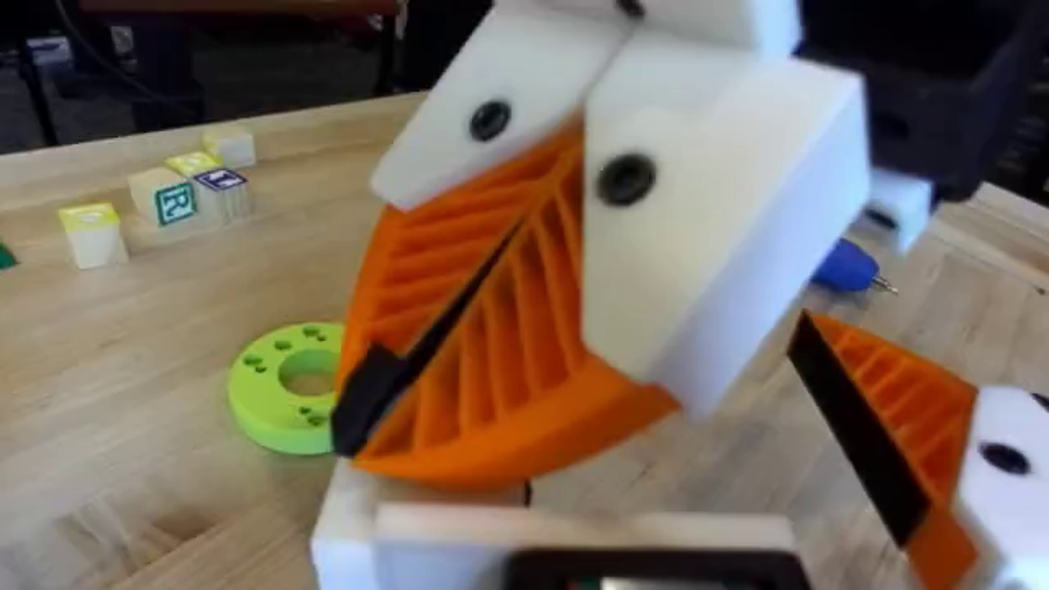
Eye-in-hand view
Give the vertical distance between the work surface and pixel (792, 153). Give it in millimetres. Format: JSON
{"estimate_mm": 258}

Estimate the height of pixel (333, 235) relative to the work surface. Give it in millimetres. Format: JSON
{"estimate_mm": 0}

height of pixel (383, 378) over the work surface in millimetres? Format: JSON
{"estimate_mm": 205}

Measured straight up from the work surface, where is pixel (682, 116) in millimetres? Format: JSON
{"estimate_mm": 257}

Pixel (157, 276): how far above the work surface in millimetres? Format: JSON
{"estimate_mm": 0}

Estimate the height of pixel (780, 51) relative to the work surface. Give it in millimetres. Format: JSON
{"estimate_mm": 268}

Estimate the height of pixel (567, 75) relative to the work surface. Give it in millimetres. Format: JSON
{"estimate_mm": 253}

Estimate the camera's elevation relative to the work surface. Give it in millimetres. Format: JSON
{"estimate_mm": 285}

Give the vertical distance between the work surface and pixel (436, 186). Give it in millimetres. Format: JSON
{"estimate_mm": 228}

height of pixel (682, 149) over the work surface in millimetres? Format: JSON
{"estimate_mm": 254}

